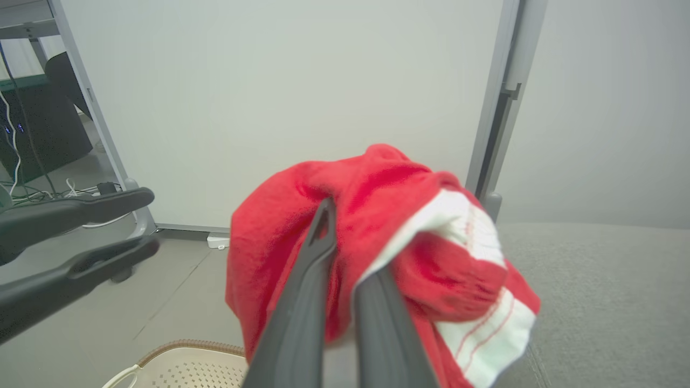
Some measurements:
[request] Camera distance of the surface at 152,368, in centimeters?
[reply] It's roughly 41.6 centimeters from the lens.
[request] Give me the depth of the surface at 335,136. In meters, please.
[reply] Roughly 0.654 meters.
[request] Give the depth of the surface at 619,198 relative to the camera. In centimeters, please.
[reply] Looks like 63.1 centimeters.
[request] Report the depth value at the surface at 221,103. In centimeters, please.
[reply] About 64.8 centimeters.
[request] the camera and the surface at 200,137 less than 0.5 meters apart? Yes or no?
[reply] no
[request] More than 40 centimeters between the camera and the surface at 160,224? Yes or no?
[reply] yes
